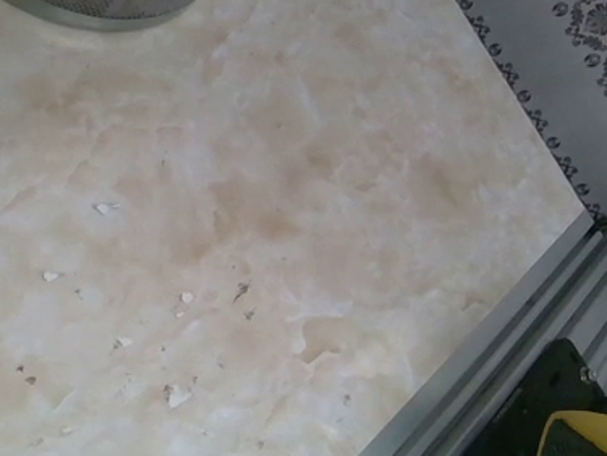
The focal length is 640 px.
how much farther point (423,335) is than point (96,312):
14cm
closest to lens, point (331,117) or point (101,375):
point (101,375)
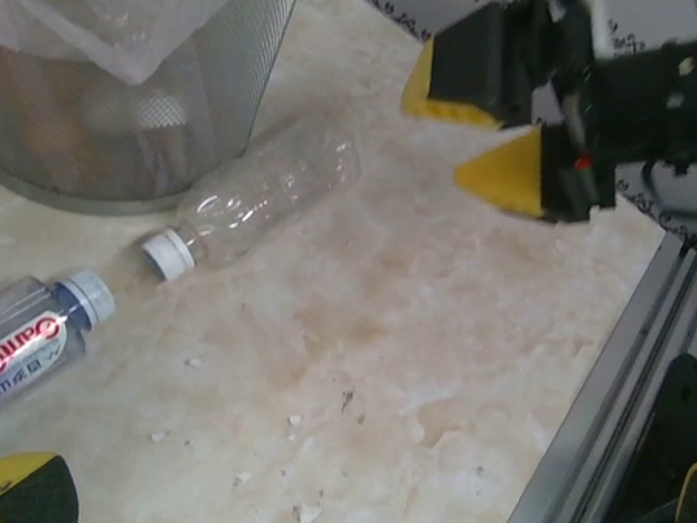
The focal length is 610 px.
closest to lens, point (584,197) or point (640,343):
point (584,197)
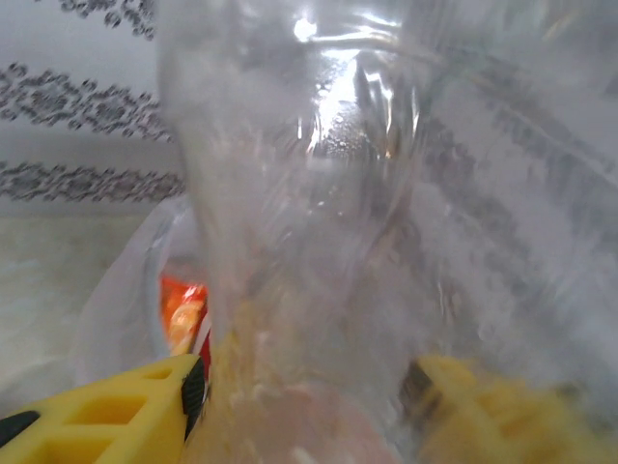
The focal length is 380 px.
closest to lens, point (92,227) or point (15,64):
point (15,64)
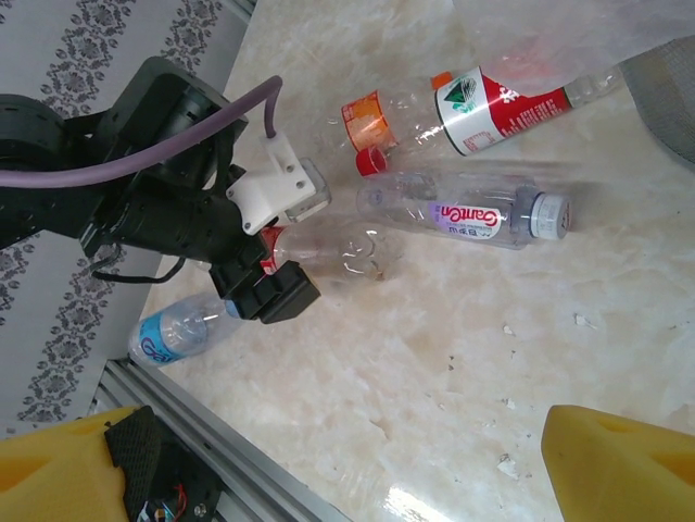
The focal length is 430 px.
closest to lens, point (621,270) or point (656,34):
point (656,34)
